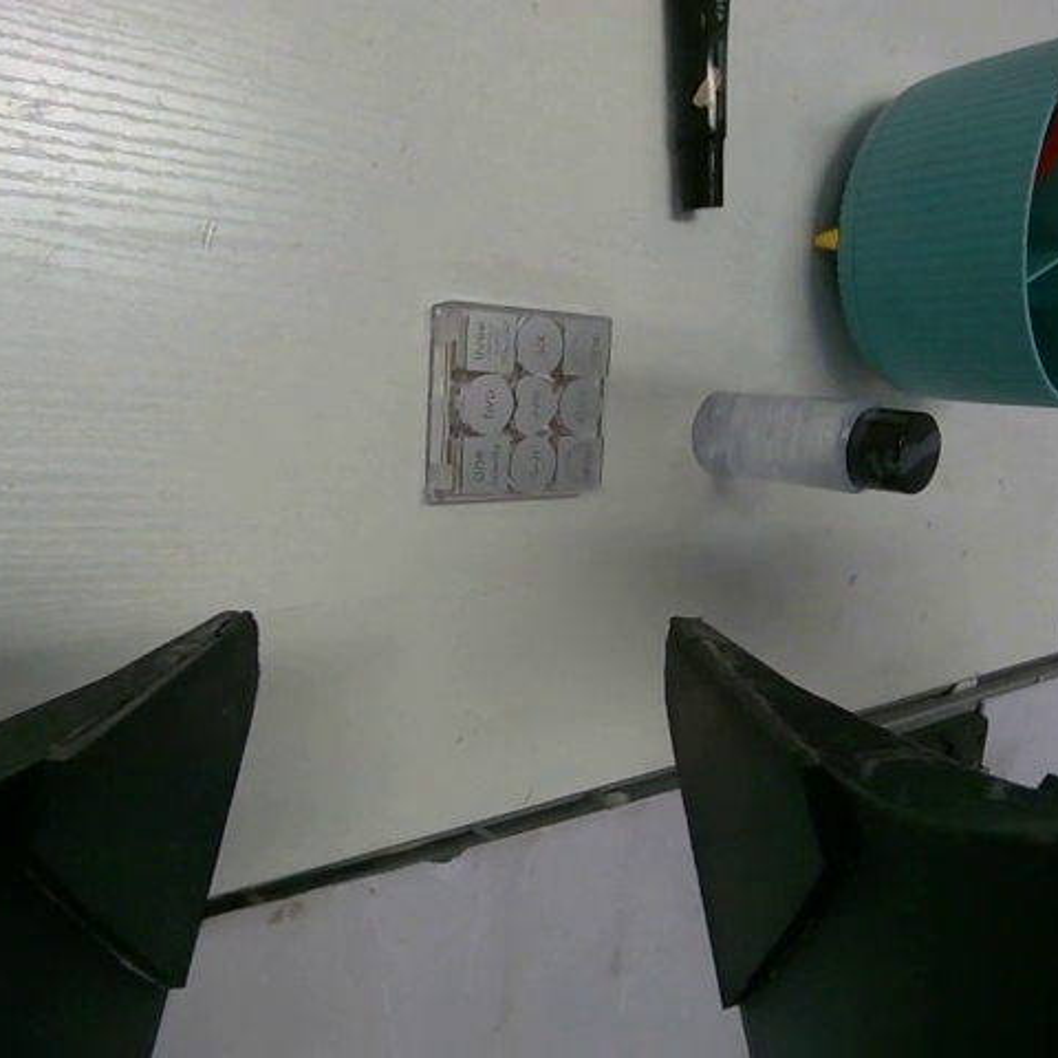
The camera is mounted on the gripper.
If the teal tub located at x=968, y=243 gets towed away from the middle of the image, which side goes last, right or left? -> left
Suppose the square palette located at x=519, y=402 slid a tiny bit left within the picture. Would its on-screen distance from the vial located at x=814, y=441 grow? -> yes
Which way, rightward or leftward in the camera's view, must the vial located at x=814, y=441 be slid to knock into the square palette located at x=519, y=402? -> leftward
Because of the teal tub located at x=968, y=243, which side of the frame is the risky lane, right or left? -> right
